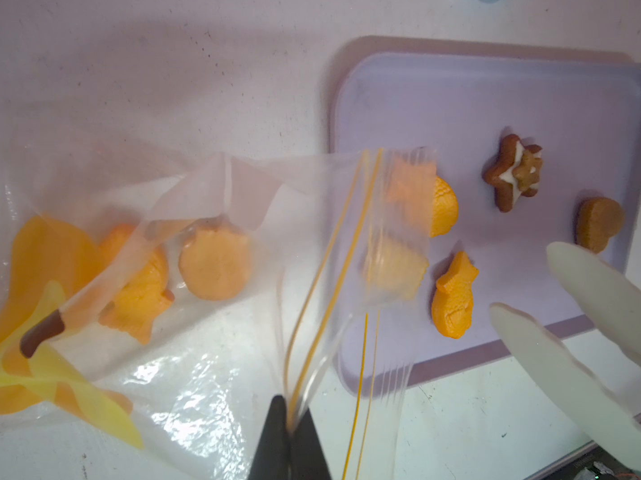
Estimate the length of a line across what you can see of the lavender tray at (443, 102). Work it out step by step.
Physical size ≈ 23.1 cm
Opposite edges: (484, 363), (498, 58)
Apparent size = sqrt((498 - 484)^2 + (363 - 58)^2) = 305 px
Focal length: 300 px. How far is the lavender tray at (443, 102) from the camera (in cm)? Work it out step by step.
Depth = focal length * physical size / apparent size = 300 * 23.1 / 305 = 22.7 cm
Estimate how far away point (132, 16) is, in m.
0.147
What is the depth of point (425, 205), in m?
0.209
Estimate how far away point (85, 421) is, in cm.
18.1
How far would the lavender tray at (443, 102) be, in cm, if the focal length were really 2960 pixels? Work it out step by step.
Depth = focal length * physical size / apparent size = 2960 * 23.1 / 305 = 224.2 cm
